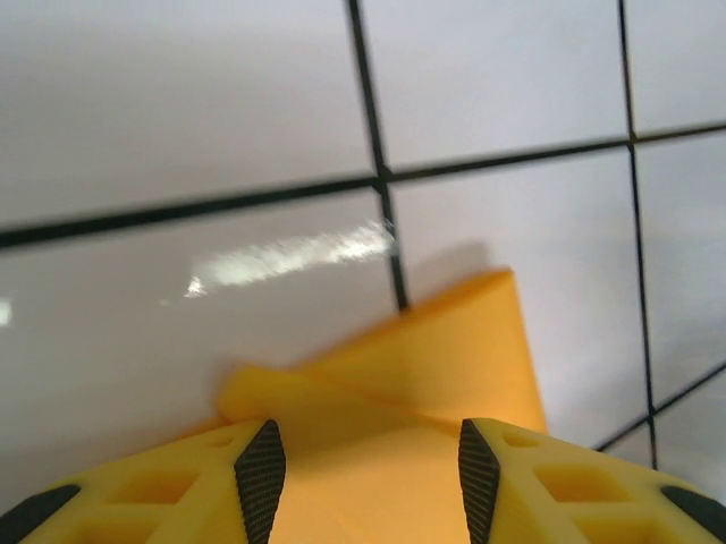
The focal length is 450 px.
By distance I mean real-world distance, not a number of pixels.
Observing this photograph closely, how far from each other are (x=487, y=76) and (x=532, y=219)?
0.041m

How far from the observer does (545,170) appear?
0.427 ft

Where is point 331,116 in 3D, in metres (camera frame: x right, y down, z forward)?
(-0.006, -0.034, 0.097)

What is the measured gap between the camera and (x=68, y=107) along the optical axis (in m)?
0.074

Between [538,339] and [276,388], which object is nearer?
[276,388]

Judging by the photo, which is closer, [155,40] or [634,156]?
[155,40]

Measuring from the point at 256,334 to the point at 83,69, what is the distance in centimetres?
5.6

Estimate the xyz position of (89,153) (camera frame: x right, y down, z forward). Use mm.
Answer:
(-46, -21, 76)

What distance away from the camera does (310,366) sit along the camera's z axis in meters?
0.097

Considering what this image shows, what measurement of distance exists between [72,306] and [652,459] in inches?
7.71

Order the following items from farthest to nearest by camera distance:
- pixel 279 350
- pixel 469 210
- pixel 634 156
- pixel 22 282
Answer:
pixel 634 156 → pixel 469 210 → pixel 279 350 → pixel 22 282

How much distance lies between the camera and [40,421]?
0.075 m

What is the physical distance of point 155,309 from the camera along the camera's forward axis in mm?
83

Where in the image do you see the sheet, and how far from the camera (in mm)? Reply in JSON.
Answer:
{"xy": [431, 362], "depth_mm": 109}

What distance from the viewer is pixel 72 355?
0.077 m

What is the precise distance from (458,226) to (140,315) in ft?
0.252

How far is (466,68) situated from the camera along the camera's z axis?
0.114m

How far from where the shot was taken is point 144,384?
0.270 ft
